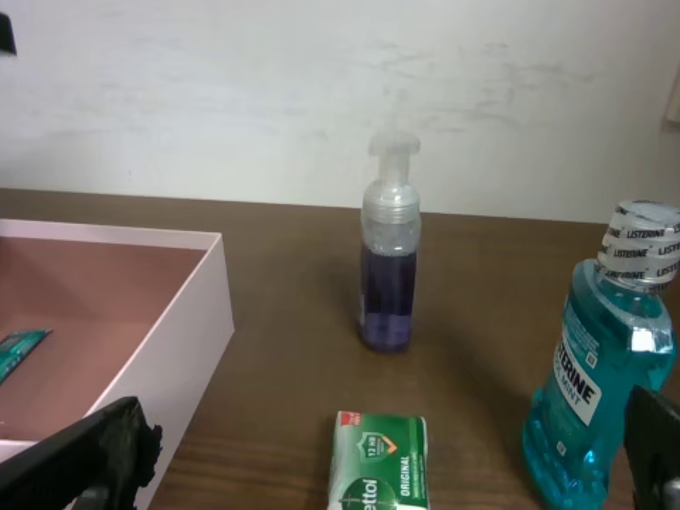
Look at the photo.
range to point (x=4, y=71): 60.1 centimetres
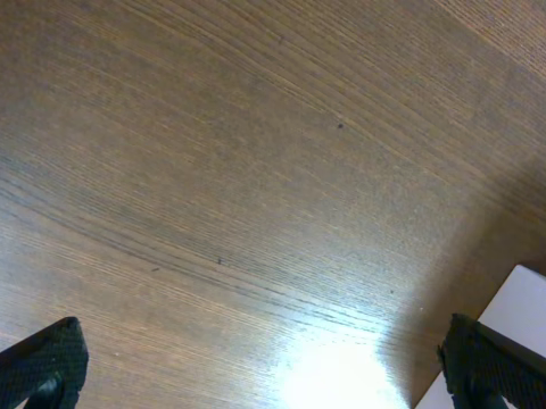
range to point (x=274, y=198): 28.9 centimetres
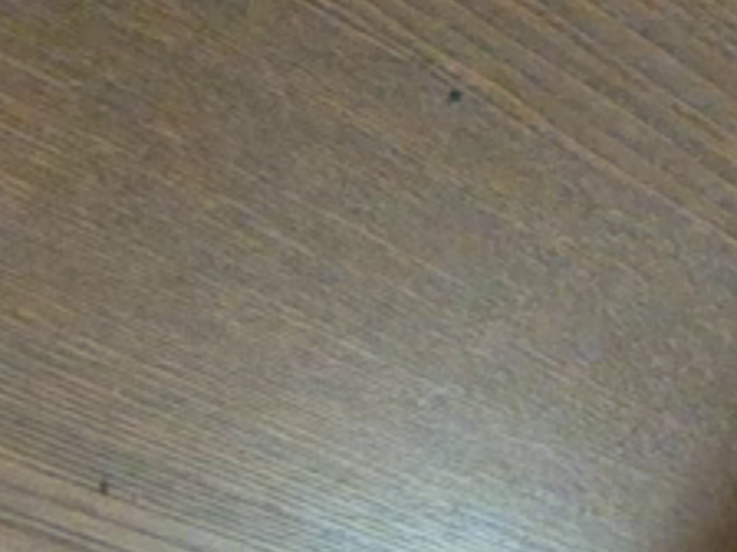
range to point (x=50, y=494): 28.7 centimetres
